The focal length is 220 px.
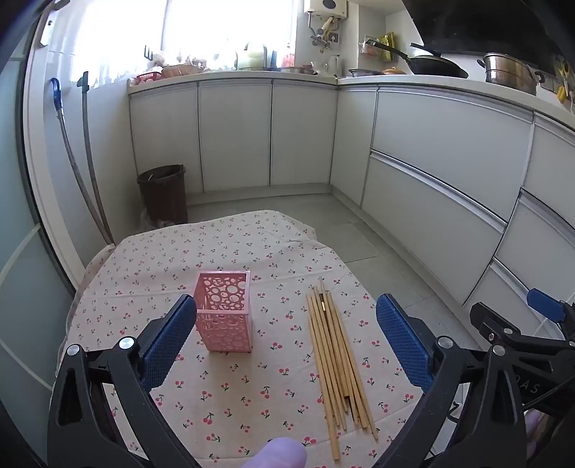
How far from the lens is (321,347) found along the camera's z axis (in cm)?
29.8

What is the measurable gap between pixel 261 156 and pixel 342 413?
1.23 meters

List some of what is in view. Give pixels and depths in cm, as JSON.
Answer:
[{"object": "cherry-print tablecloth", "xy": [230, 248], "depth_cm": 48.6}]

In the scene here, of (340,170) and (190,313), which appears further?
(340,170)

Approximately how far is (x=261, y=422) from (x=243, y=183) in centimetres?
121.8

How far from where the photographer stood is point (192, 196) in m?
1.21

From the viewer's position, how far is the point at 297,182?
1368 millimetres

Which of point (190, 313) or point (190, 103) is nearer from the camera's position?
point (190, 313)

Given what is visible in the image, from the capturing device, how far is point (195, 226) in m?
0.56

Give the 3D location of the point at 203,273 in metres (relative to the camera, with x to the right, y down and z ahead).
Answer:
(-0.117, 0.054, 0.291)

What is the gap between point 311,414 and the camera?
21.0 cm

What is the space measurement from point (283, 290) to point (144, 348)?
1.134ft

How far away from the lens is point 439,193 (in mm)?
619

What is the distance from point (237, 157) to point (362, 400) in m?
1.21

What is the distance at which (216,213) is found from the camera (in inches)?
46.70

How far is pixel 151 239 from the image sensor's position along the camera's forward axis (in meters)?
0.51

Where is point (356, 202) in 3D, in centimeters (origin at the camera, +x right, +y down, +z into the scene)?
(37.4, -17.4, 115.3)

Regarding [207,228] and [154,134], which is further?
[154,134]
